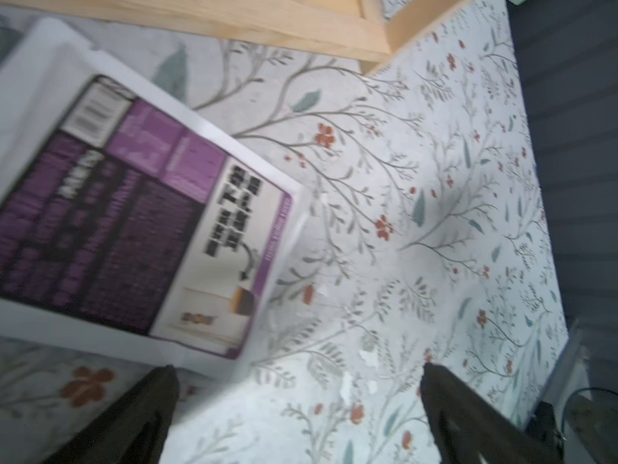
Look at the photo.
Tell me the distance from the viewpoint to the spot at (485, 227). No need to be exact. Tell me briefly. Roughly 29 cm.
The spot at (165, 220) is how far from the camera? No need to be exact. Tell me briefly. The depth is 11 cm.
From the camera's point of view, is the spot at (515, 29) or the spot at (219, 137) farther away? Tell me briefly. Probably the spot at (515, 29).
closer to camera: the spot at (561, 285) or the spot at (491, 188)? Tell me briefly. The spot at (491, 188) sits closer.
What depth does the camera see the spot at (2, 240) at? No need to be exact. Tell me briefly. Estimated at 8 cm.
